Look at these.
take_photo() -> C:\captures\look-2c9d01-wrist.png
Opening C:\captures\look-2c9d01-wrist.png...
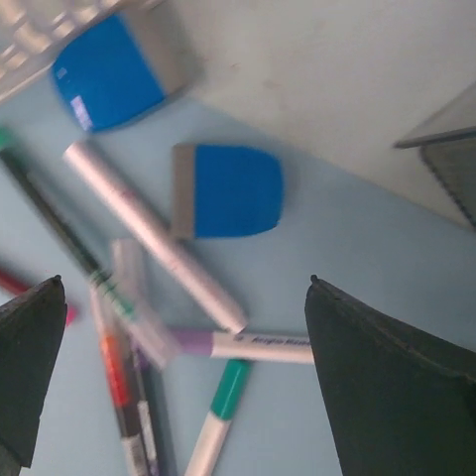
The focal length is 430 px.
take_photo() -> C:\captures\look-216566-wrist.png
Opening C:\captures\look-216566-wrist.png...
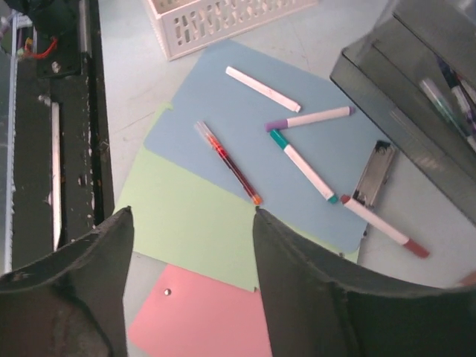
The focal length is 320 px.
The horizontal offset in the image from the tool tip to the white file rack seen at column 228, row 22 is 5cm right.
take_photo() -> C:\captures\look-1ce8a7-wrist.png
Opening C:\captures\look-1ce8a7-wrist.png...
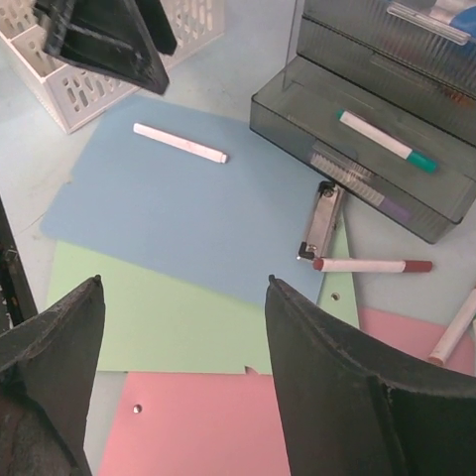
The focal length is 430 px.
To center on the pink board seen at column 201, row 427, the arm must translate right.
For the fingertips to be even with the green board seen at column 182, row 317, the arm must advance 12cm.
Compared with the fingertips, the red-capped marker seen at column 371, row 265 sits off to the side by 18cm right.
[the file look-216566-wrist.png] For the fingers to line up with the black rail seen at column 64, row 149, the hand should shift 19cm left.
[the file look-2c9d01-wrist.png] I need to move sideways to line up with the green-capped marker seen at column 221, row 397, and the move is 2cm right.
